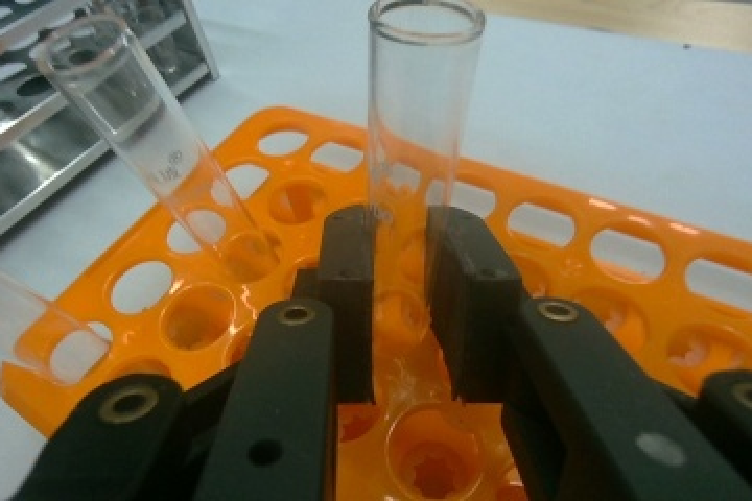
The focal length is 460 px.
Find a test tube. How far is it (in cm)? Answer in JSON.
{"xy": [95, 63], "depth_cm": 6.7}
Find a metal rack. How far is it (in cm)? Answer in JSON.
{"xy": [11, 142], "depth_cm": 19.3}
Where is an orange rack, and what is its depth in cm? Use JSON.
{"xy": [694, 295], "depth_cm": 10.8}
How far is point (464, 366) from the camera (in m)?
0.08
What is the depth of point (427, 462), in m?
0.10
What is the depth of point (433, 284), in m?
0.09
